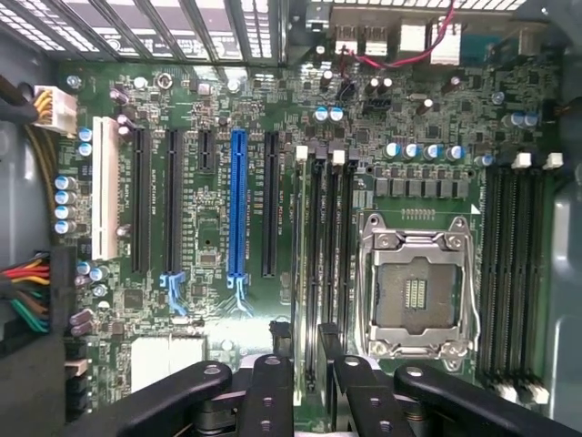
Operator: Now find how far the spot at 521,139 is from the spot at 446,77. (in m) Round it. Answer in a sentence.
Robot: From the spot at 446,77 to the spot at 521,139 it is 0.07 m.
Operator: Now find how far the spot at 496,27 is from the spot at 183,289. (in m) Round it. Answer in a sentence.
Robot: From the spot at 183,289 to the spot at 496,27 it is 0.25 m.
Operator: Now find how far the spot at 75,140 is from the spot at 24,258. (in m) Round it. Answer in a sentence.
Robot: From the spot at 24,258 to the spot at 75,140 it is 0.08 m.
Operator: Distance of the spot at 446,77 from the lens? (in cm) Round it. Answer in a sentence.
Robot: In this image, the depth of the spot at 446,77 is roughly 23 cm.
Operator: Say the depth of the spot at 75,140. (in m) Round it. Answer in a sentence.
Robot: The spot at 75,140 appears at a camera distance of 0.23 m.
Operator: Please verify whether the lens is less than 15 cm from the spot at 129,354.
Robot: no
